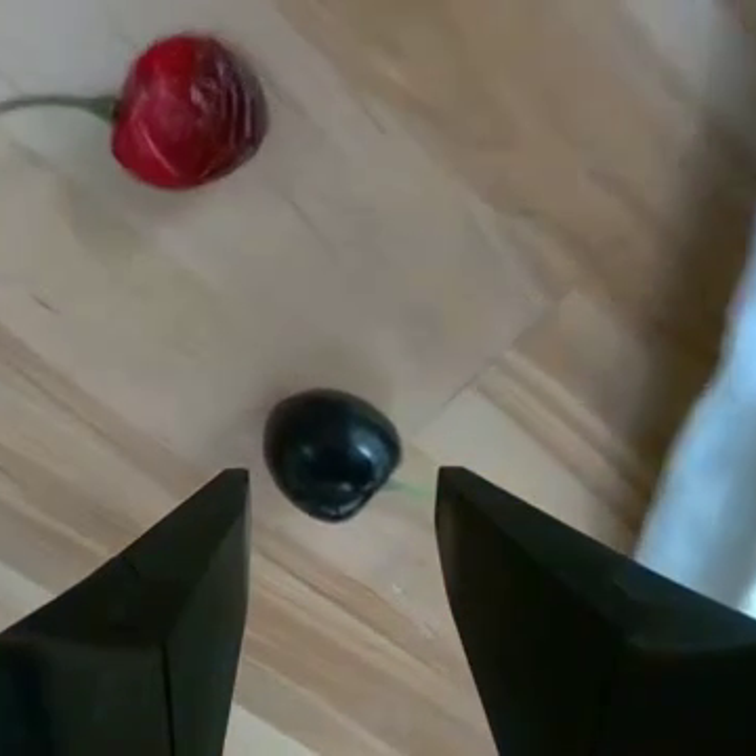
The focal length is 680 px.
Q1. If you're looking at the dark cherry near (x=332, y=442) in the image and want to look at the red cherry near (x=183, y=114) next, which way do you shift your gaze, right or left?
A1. Left

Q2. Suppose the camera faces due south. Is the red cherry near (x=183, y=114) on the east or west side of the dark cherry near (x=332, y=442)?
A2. East

